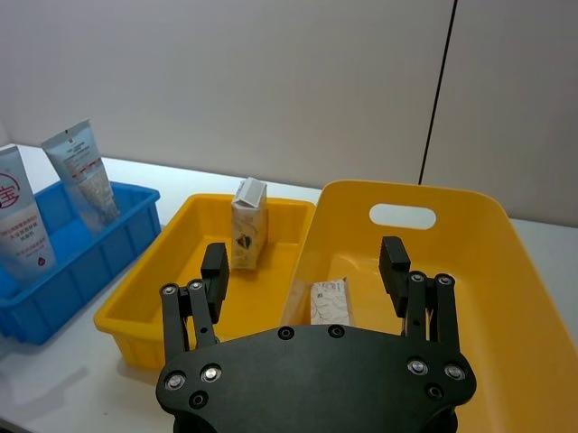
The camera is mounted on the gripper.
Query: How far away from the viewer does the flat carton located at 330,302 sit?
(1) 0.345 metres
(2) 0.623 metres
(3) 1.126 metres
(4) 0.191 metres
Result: 1
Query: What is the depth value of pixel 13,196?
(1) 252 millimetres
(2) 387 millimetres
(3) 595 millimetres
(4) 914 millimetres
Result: 2
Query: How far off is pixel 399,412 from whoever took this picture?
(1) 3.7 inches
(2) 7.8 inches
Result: 1
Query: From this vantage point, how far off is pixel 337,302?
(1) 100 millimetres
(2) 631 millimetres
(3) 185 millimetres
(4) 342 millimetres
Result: 4
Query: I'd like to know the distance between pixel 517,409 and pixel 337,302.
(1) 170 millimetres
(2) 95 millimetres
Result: 1
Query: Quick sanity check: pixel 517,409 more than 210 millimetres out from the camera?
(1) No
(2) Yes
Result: 2
